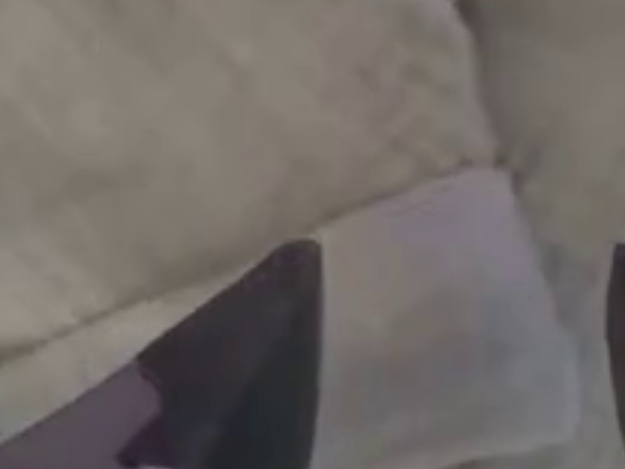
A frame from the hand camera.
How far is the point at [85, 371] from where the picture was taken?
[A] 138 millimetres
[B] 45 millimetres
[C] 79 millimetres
[A]
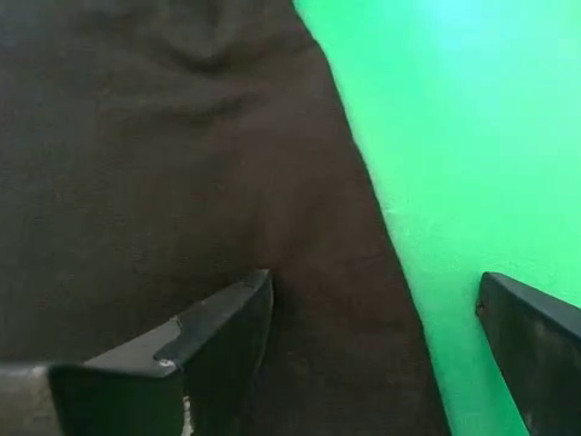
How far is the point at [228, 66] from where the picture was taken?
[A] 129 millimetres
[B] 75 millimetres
[A]
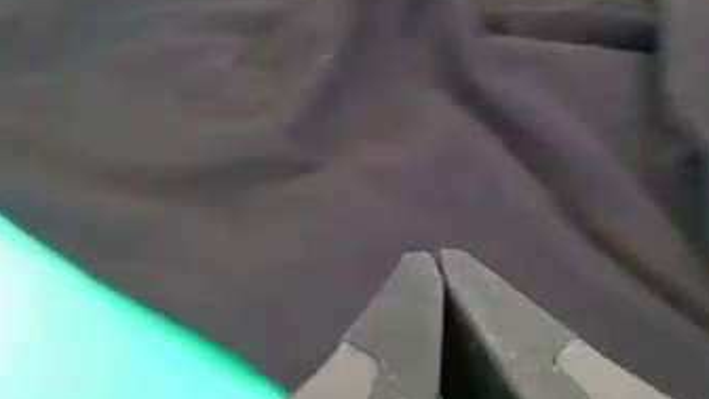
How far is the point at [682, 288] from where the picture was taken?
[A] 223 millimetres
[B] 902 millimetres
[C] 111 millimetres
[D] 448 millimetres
[A]
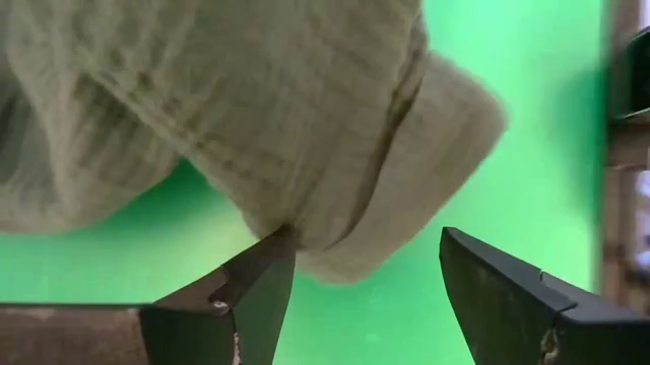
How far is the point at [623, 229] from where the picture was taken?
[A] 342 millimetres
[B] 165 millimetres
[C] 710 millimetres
[B]
